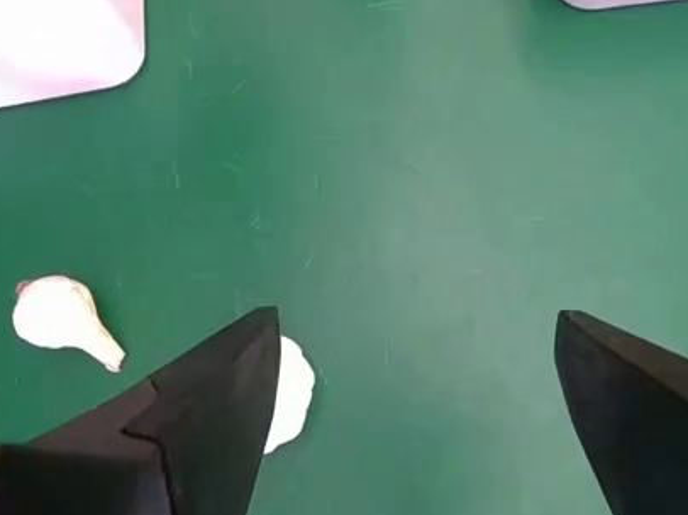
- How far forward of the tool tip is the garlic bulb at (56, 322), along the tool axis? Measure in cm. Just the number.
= 16.7
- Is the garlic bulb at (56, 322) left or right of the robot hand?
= left
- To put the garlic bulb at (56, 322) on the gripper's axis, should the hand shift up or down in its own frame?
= down
